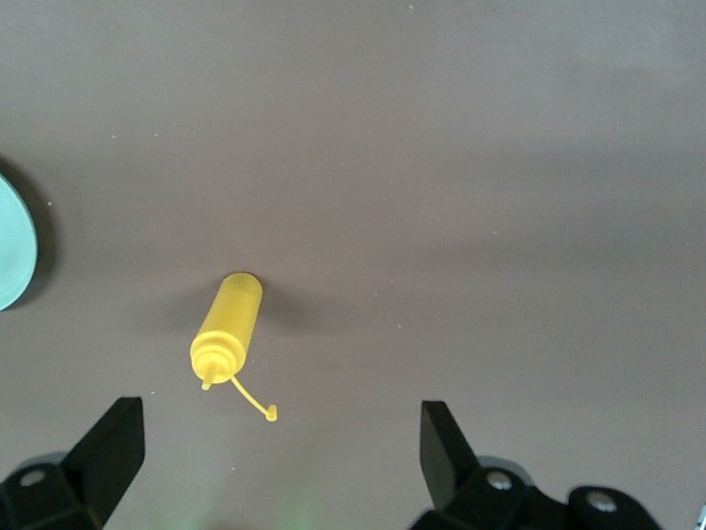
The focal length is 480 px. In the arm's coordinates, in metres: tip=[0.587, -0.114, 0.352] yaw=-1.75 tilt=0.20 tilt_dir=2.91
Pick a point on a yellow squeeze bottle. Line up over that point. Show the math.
Yellow squeeze bottle: at (220, 345)
Where the gripper would land: (307, 192)
Offset right in the image ~ -0.070 m
Offset up in the image ~ -0.099 m
Image right, in the arm's axes = (cos(yaw), sin(yaw)) = (cos(-1.75), sin(-1.75)) = (-0.178, -0.984)
Image up, in the arm's axes = (-sin(yaw), cos(yaw)) = (0.984, -0.178)
Move = offset right * image right + offset up * image up = -0.070 * (-0.178, -0.984) + (-0.099) * (0.984, -0.178) = (-0.085, 0.087) m
New position = tip + move = (0.587, -0.114) + (-0.085, 0.087) = (0.502, -0.027) m
Distance to move = sqrt((-0.085)**2 + 0.087**2) = 0.122 m
Lined up to begin with (within 0.02 m)? 0.122 >= 0.02, so no
